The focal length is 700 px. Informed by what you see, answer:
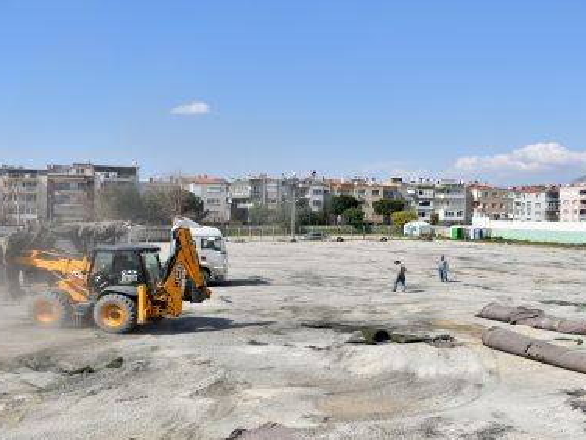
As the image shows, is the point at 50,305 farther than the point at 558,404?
Yes

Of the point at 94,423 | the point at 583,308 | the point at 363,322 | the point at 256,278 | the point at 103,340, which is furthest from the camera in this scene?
the point at 256,278

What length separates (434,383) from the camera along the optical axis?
13.8 meters

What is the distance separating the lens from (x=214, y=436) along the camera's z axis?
34.0 ft

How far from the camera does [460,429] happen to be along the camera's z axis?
10818 mm

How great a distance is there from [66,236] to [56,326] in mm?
4609

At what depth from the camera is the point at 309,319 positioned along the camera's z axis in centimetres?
2177

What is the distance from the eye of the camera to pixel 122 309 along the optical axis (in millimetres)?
17632

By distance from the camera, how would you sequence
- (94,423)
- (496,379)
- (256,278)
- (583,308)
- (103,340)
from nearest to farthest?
(94,423) → (496,379) → (103,340) → (583,308) → (256,278)

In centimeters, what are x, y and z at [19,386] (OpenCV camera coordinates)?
(-509, 309, 1294)

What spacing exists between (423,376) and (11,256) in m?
13.3

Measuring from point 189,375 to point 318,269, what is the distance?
2810 cm

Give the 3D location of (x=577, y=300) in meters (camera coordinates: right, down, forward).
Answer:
(11.63, 3.29, 28.56)

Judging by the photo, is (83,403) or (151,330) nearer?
(83,403)

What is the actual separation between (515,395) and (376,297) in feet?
49.7

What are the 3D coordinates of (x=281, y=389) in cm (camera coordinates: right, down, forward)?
(-22, 319, 1311)

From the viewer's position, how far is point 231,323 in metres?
20.4

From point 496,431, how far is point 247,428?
12.7 feet

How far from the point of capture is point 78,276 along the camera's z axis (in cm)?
1884

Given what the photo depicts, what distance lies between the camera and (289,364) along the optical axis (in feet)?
49.9

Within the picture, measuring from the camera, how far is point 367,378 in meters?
14.1

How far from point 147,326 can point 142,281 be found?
1.80 metres

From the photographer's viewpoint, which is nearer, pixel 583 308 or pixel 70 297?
pixel 70 297
